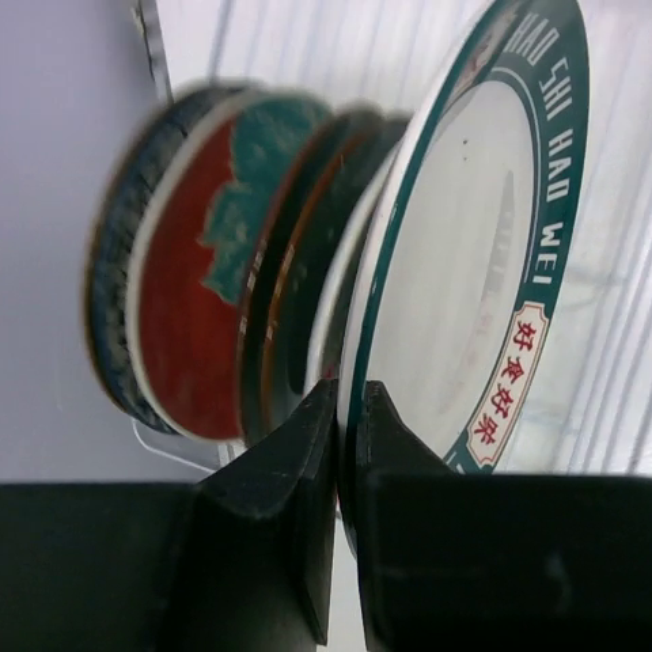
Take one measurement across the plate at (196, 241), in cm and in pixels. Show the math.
Real span ~ 17.5 cm
Edge pixels: (164, 419), (256, 93)
Span in the image = sqrt((256 - 164)**2 + (419 - 93)**2) = 339 px
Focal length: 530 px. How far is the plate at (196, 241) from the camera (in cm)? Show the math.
Depth = focal length * real span / span in the image = 530 * 17.5 / 339 = 27.4 cm
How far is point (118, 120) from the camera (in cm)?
47.7
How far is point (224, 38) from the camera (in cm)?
45.6
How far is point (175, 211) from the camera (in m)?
0.250
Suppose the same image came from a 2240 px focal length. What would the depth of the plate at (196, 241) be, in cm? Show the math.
Depth = focal length * real span / span in the image = 2240 * 17.5 / 339 = 115.6 cm
